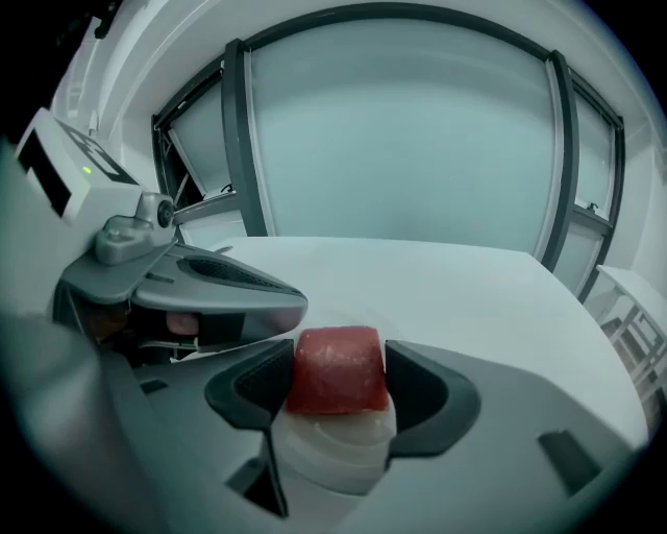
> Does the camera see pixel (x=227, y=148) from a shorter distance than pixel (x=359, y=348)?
No.
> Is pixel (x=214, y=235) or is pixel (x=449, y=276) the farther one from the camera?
Pixel (x=214, y=235).
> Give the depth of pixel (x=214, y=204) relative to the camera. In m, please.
0.724m.
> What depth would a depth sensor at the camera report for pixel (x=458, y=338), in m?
0.133m.
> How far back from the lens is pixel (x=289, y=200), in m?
0.741m.
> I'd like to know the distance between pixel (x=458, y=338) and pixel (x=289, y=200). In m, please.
0.817m.
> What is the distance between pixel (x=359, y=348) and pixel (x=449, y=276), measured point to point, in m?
0.207m.
